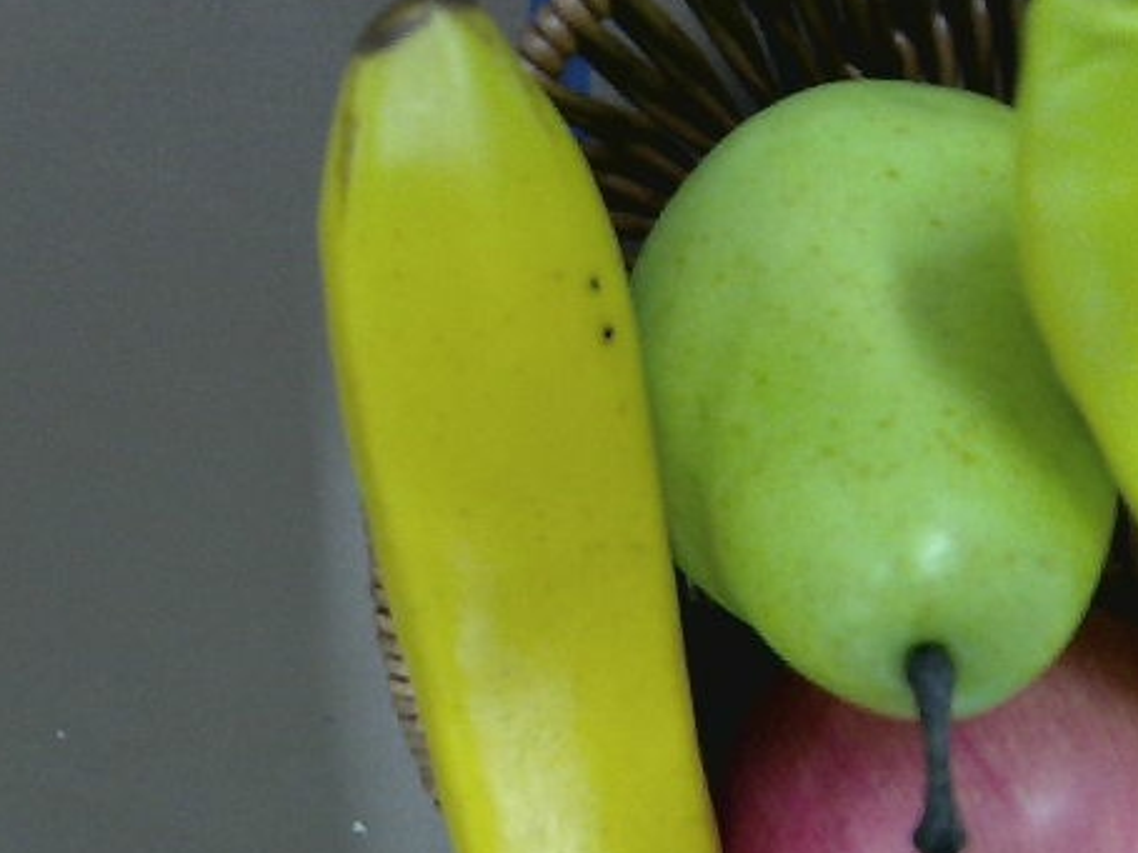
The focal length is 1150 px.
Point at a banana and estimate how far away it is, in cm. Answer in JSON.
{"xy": [521, 661], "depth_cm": 13.7}
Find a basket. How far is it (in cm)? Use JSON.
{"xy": [796, 11], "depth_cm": 16.1}
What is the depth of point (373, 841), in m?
0.242
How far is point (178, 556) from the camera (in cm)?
22.1
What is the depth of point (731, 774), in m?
0.178
